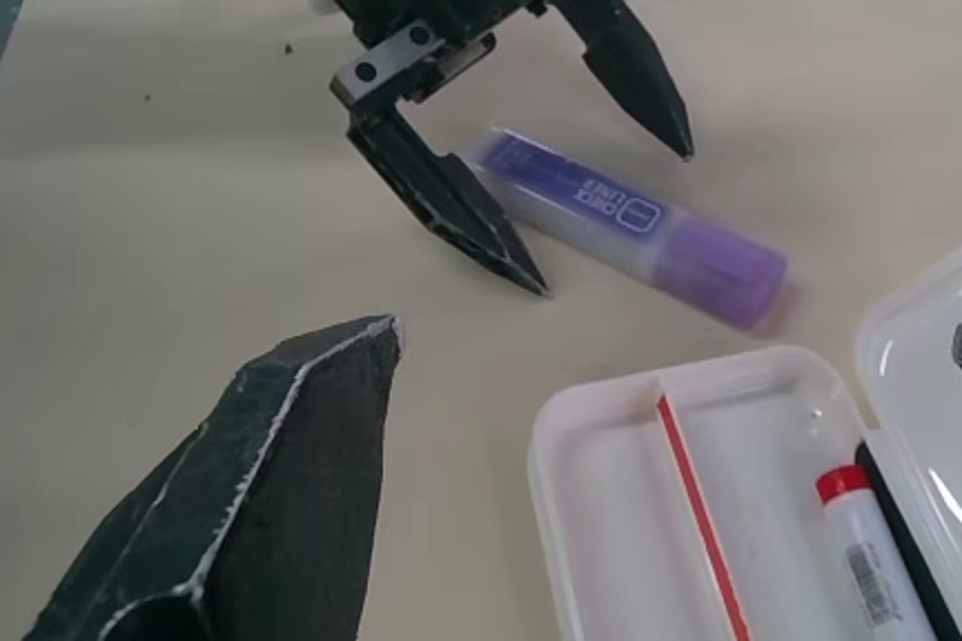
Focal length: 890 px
In real life, the purple marker is about 11.2 centimetres long.
The purple marker has a width of 2.5 centimetres.
